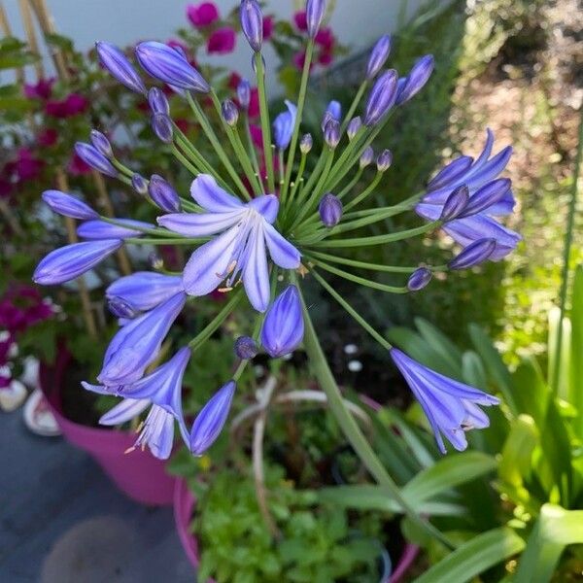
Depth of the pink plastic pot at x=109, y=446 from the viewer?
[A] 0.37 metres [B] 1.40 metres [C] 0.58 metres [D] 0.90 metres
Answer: [B] 1.40 metres
